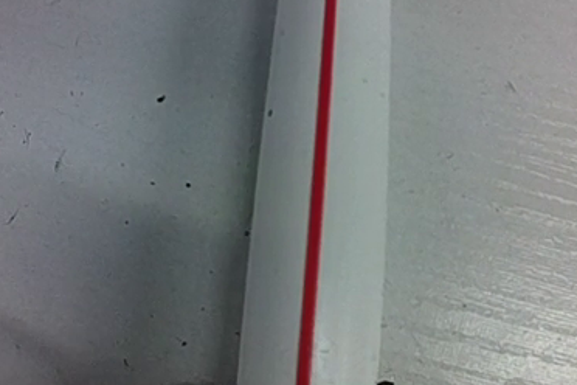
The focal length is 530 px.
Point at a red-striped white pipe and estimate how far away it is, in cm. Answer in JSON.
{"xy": [309, 356], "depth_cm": 9.2}
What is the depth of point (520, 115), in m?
0.115
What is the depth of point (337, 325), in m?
0.095
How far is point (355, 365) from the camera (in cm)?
9.3
